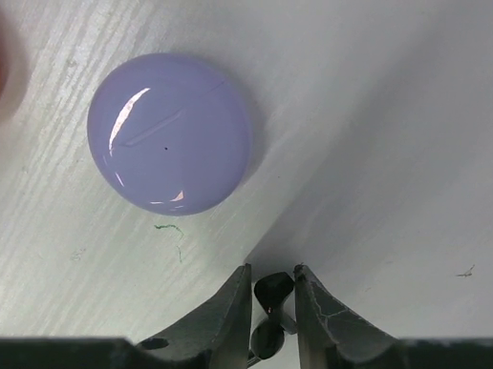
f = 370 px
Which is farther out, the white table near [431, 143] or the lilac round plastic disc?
The white table.
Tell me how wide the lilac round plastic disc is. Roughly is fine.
Approx. 5cm.
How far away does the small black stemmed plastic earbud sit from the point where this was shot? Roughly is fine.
Approx. 15cm.
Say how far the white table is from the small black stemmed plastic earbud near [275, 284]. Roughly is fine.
Approx. 8cm.
